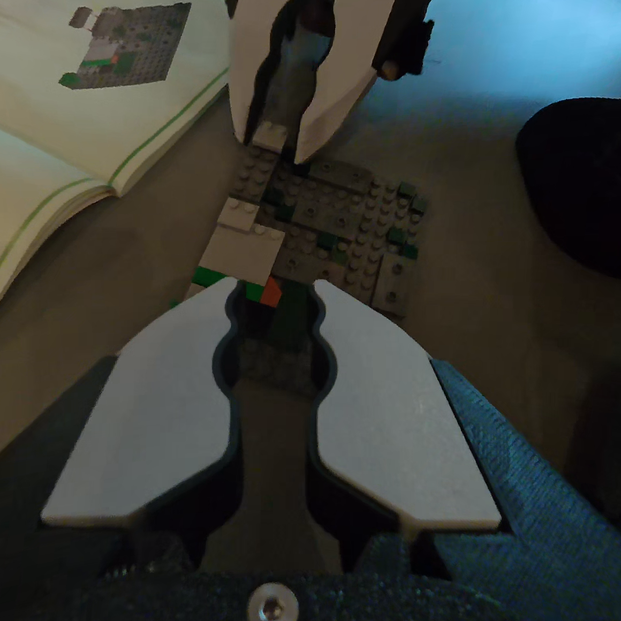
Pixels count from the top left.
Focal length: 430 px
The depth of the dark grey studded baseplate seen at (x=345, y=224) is 0.218 metres.
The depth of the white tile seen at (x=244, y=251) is 0.201 metres.
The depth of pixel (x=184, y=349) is 0.093 metres.
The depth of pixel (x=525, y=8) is 0.352 metres.
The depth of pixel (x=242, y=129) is 0.221 metres.
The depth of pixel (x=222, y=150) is 0.236 metres.
